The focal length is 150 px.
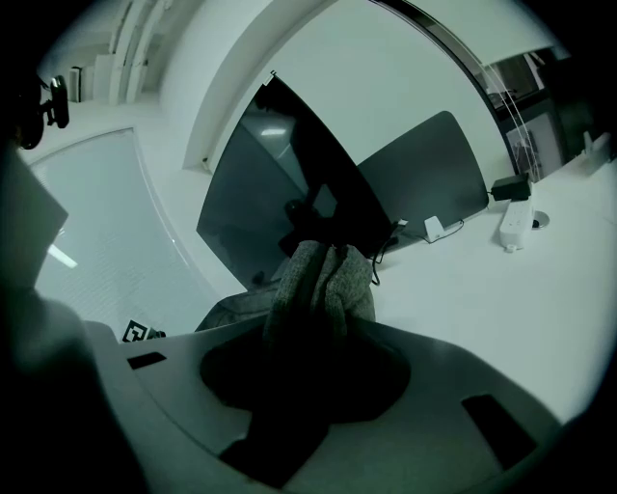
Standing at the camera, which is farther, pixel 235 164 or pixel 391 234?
pixel 235 164

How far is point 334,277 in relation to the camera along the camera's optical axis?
0.096 meters

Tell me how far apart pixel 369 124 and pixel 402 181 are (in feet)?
0.513

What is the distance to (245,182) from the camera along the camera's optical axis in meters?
0.291

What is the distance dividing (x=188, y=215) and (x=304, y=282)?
95.2 cm

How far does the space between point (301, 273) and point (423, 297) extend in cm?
24.4

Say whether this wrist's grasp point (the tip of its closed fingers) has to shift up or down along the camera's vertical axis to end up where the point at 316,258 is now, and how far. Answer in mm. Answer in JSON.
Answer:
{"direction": "up", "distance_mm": 43}

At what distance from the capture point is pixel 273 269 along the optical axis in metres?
0.422

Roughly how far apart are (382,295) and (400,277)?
59 mm

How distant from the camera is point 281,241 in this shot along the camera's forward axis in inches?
13.41

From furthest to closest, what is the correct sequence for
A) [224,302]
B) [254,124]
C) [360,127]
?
[224,302], [360,127], [254,124]

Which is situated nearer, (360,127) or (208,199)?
(360,127)

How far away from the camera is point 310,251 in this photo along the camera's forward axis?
10.2 centimetres

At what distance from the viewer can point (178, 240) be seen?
633 millimetres

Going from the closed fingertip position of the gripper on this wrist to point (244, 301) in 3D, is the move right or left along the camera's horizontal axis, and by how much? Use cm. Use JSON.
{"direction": "left", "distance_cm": 14.8}

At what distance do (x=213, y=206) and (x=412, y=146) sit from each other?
0.540 metres

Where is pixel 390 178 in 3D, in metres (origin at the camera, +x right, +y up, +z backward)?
(0.186, 0.150, -0.289)

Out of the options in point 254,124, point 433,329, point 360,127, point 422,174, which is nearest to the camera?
point 433,329

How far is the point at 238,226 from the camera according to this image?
0.382 m

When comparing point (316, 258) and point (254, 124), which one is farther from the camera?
point (254, 124)

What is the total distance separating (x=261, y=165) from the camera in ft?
0.828

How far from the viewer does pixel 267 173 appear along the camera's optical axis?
0.256 meters

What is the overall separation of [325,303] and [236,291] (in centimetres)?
81.5

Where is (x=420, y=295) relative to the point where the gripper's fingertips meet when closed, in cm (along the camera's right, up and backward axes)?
(20.6, -4.0, -10.7)

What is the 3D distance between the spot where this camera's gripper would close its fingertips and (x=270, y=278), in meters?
0.376

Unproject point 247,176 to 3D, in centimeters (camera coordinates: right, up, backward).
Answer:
(-13.1, 14.4, -27.9)

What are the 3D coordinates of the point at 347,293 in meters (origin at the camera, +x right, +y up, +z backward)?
(0.026, -0.035, -0.095)
